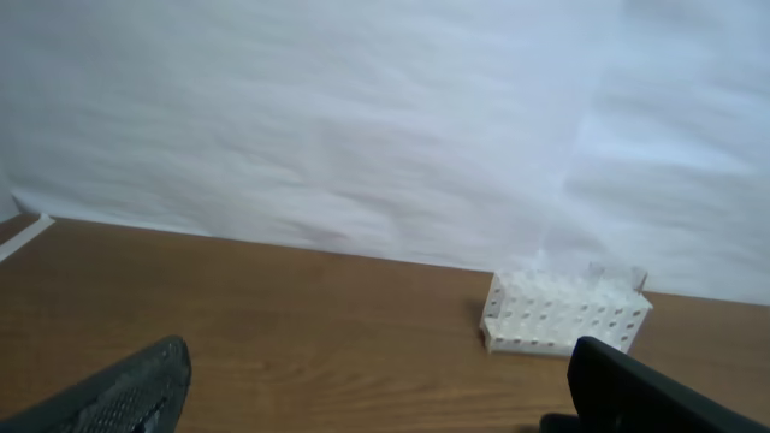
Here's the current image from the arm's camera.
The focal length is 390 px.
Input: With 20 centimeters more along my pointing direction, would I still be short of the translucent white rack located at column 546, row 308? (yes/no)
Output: yes
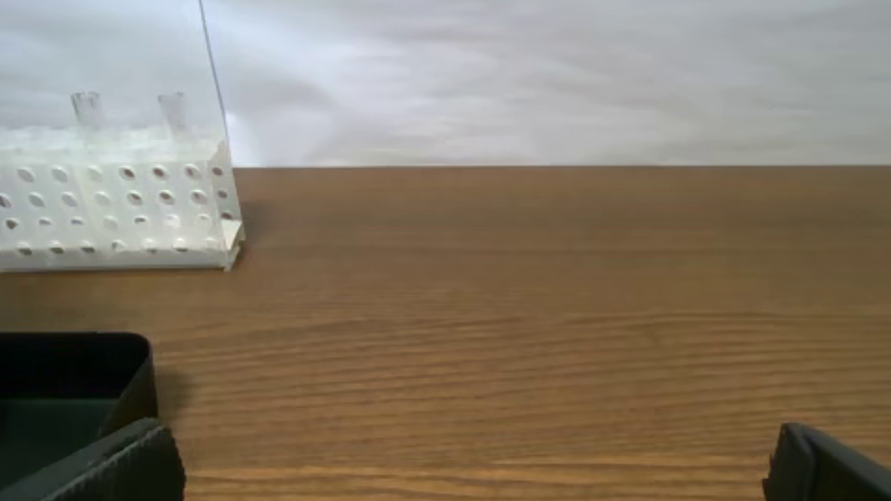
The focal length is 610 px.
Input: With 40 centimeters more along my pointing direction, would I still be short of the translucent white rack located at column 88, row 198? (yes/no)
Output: no
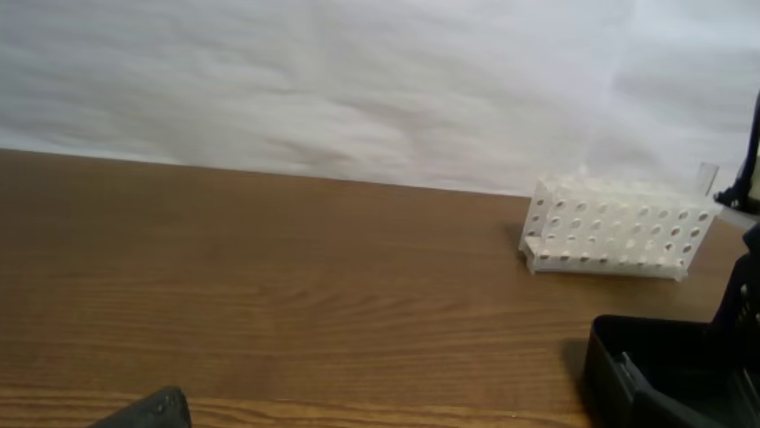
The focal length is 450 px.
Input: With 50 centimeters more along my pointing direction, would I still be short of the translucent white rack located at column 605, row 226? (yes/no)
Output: no
